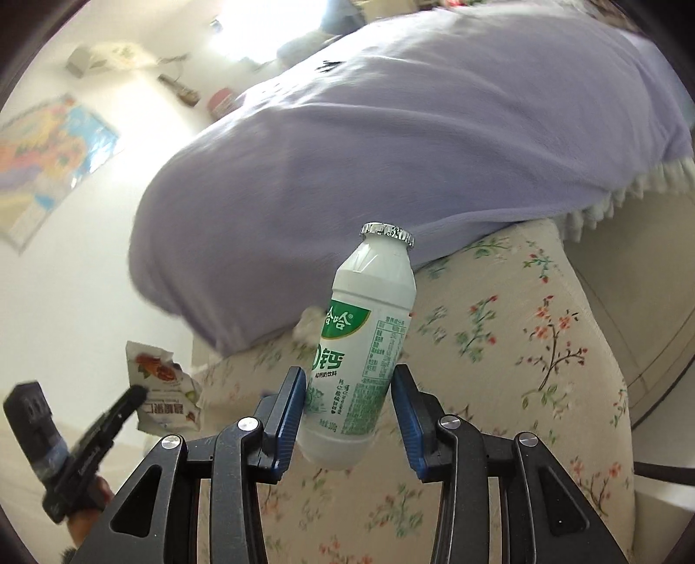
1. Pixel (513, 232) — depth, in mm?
About 202 millimeters from the camera.
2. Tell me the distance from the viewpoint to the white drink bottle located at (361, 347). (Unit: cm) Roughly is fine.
Depth: 10 centimeters.
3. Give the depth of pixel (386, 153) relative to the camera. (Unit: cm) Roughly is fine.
About 19 centimeters.
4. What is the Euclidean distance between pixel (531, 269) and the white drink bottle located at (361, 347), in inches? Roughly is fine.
Looks like 7 inches.
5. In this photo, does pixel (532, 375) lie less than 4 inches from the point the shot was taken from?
no
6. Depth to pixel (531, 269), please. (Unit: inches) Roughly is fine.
About 7 inches.
